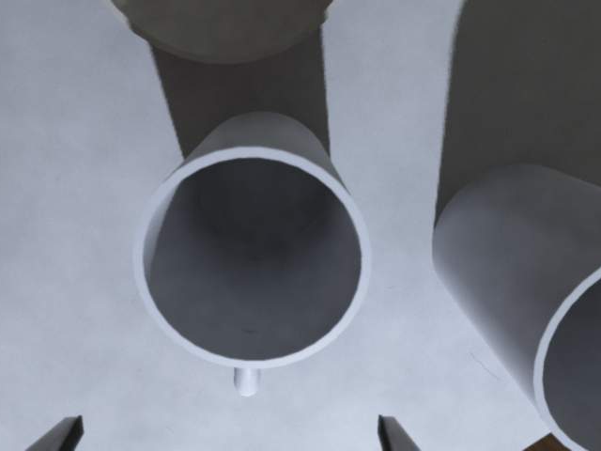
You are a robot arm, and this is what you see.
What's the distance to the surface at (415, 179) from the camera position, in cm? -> 26.6
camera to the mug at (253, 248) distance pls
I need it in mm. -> 262
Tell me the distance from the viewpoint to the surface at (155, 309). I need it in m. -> 0.157
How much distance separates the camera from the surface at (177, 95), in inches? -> 9.7
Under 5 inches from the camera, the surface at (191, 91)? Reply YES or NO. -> NO
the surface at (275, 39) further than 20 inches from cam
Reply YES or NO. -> NO
